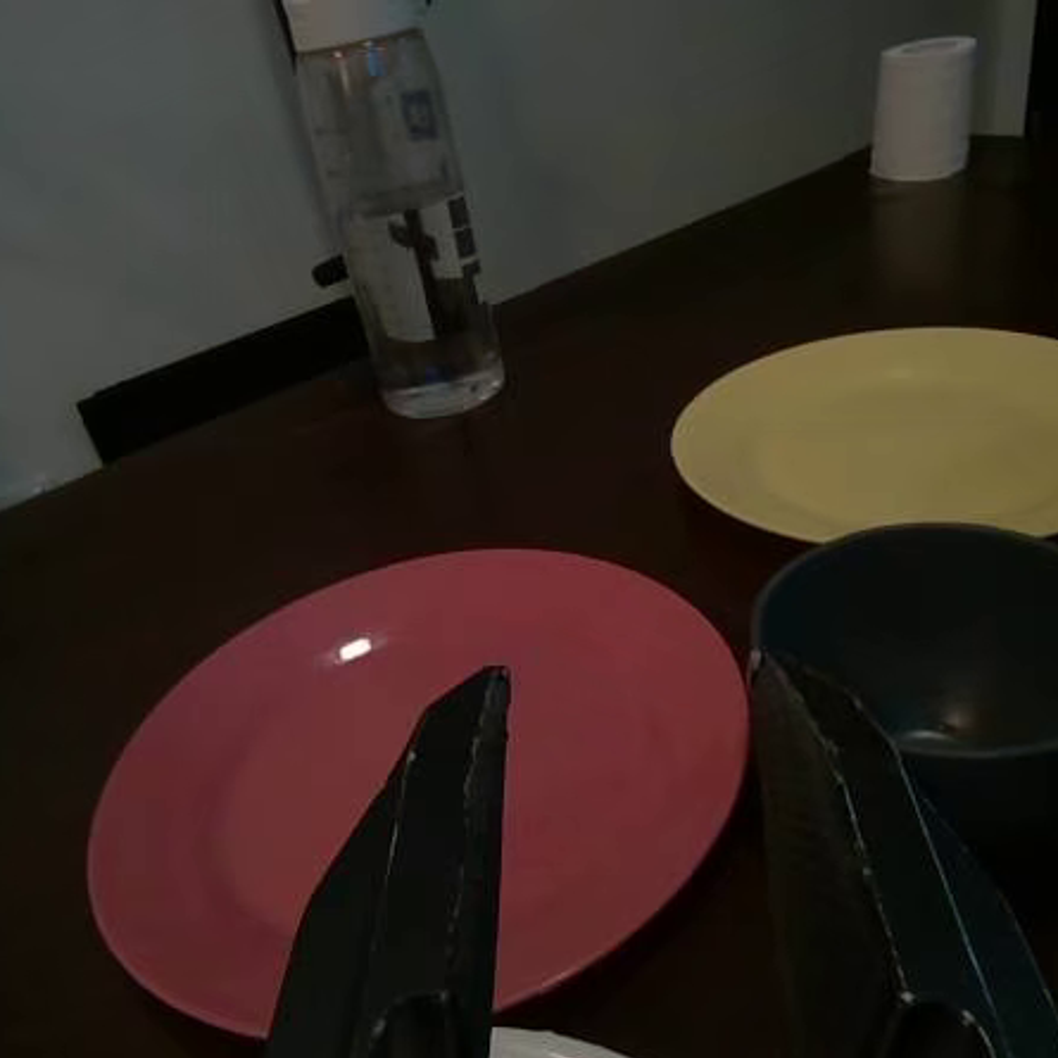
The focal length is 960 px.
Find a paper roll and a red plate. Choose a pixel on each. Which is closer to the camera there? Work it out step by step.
Paper roll: at (923, 120), depth ~ 74.9 cm
Red plate: at (250, 771), depth ~ 31.1 cm
Depths: 31.1 < 74.9
Answer: red plate
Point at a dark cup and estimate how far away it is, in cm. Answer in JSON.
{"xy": [997, 652], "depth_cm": 26.5}
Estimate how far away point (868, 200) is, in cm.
74.9
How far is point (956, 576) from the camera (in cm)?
26.5
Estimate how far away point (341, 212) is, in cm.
49.1
